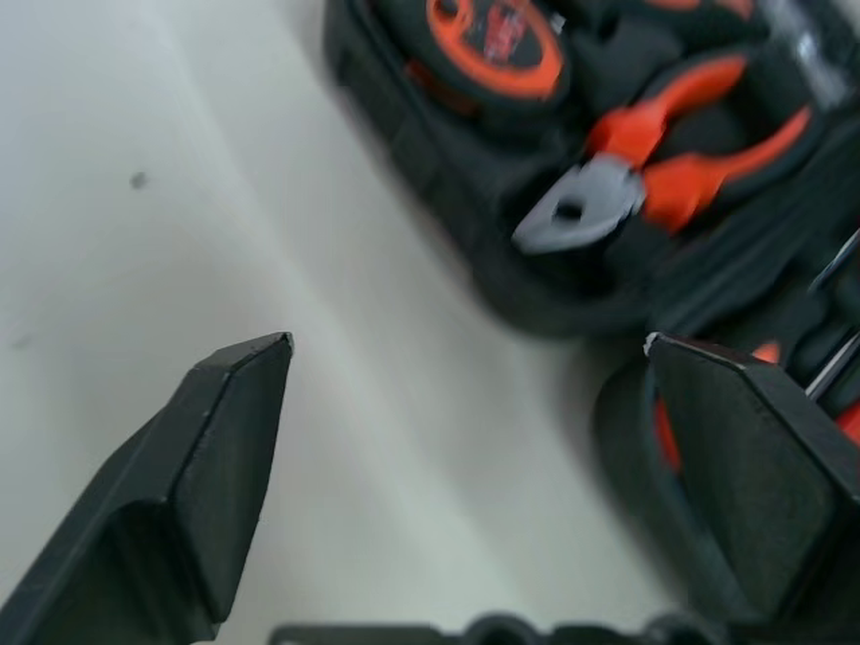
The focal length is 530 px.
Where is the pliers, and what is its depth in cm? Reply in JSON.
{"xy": [616, 187], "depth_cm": 15.3}
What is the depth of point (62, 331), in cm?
12.0
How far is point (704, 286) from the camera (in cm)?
15.8
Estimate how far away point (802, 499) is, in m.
0.06
